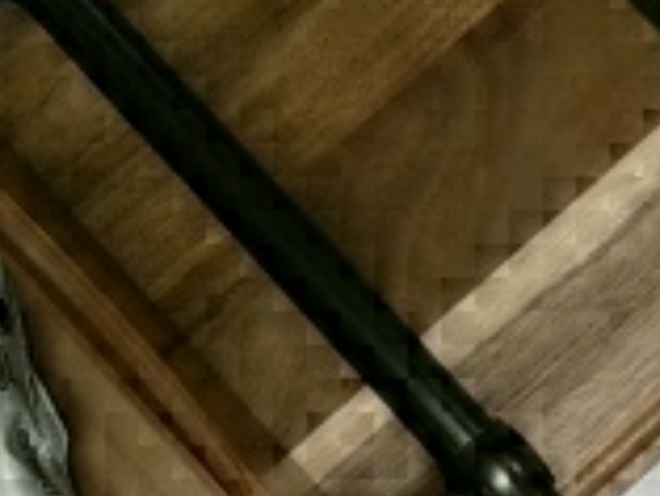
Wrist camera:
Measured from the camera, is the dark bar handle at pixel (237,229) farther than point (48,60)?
No.
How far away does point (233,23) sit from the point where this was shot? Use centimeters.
48.4 cm.
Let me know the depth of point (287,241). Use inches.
15.9 in.
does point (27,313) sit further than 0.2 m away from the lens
Yes.
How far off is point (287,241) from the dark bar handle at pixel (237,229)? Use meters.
0.017 m.
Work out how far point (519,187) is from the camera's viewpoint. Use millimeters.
468 mm.
